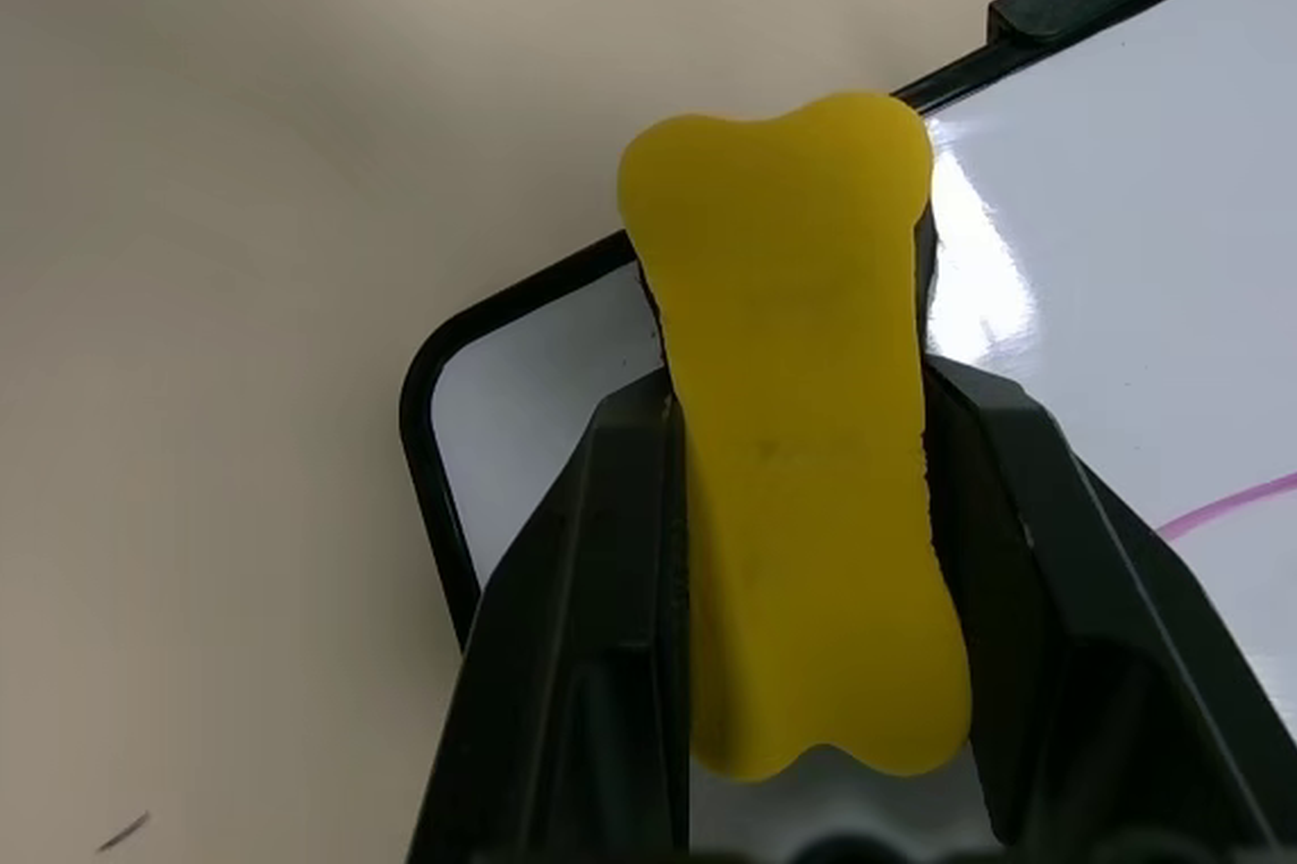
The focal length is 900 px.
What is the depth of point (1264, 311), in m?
0.105
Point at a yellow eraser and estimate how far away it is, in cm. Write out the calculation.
Position in the image: (767, 227)
Endpoints: (771, 122), (816, 744)
Span in the image = sqrt((816 - 771)**2 + (744 - 122)**2) = 624 px
Physical span ~ 6.0 cm
Distance from the camera = focal length * physical span / span in the image = 900 * 6.0 / 624 = 8.7 cm
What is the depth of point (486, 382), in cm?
11.2
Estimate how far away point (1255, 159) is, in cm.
11.0
